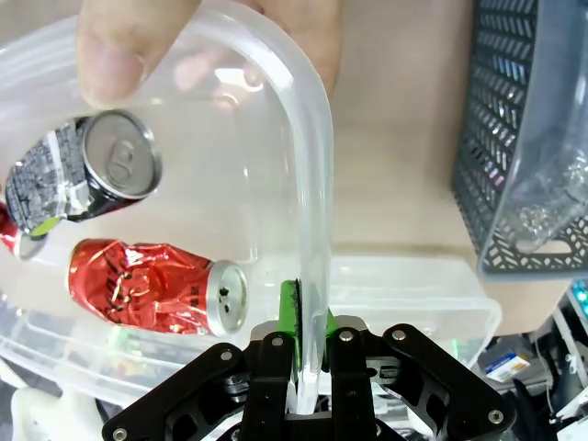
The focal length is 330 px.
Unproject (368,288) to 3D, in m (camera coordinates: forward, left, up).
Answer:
(0.377, -0.087, -0.071)

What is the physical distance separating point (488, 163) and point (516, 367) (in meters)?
1.602

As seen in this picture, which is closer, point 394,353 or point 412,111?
point 394,353

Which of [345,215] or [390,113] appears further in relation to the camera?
[345,215]

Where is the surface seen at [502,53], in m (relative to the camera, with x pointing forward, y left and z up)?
(0.195, -0.159, 0.133)

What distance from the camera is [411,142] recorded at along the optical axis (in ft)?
1.031

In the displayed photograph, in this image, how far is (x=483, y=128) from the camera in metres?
0.246

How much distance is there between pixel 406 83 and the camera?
27.8 centimetres

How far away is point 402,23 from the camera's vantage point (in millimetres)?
244

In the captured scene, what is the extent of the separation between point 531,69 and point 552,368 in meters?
2.525

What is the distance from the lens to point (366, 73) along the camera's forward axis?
0.277 meters

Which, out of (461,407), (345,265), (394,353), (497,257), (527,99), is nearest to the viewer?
(461,407)

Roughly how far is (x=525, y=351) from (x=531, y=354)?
75mm

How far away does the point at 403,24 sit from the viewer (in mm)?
244

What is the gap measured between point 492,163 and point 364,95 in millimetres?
132

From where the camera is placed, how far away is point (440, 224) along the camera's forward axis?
37.1cm

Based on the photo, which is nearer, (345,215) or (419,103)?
(419,103)

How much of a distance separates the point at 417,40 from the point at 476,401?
28.6 cm

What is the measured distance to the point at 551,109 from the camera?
0.263 m

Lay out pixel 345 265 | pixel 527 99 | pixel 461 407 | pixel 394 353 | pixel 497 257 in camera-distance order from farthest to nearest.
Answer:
1. pixel 345 265
2. pixel 497 257
3. pixel 527 99
4. pixel 394 353
5. pixel 461 407

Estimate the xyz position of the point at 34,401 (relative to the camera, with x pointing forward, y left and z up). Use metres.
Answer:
(0.518, 0.604, -0.404)

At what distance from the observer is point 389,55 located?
0.867 ft

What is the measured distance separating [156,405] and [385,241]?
34.8cm
